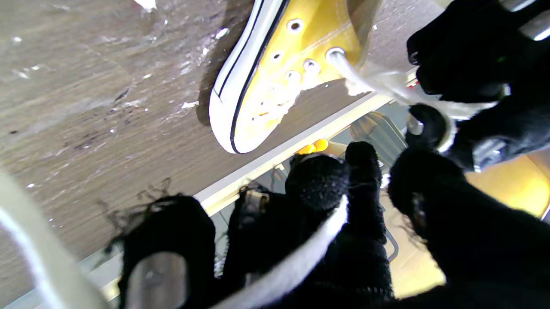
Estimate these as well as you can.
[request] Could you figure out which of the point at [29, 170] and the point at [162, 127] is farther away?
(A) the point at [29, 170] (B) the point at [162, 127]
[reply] (B)
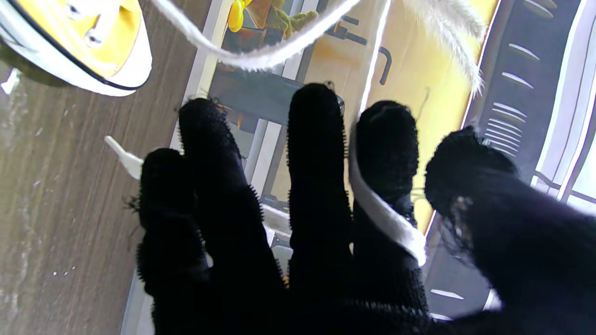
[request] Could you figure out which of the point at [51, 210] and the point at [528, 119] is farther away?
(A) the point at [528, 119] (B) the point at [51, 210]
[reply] (A)
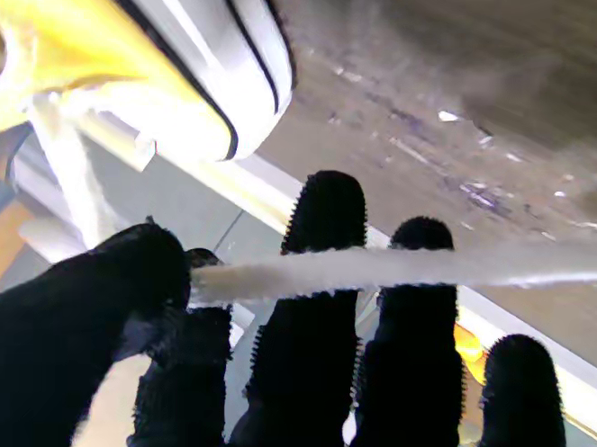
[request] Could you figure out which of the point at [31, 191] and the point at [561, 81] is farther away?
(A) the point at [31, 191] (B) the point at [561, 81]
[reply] (A)
